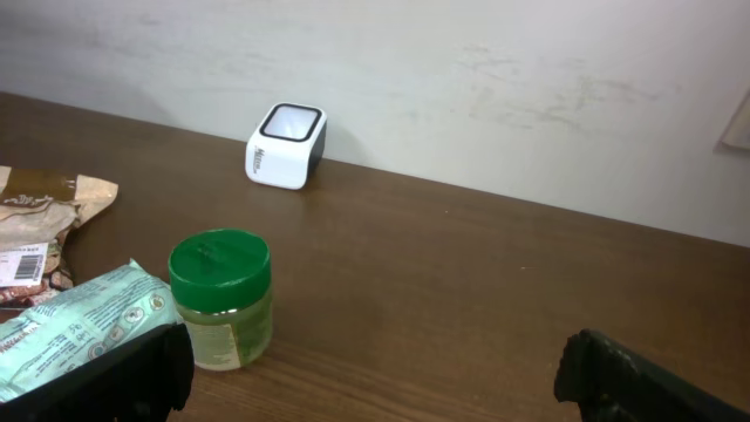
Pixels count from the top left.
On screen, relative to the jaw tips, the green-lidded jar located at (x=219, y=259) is higher.
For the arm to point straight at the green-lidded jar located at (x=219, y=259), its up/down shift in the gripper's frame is 67 mm down.
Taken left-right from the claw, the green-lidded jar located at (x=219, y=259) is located 104 mm left.
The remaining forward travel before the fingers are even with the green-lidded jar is 148 mm.
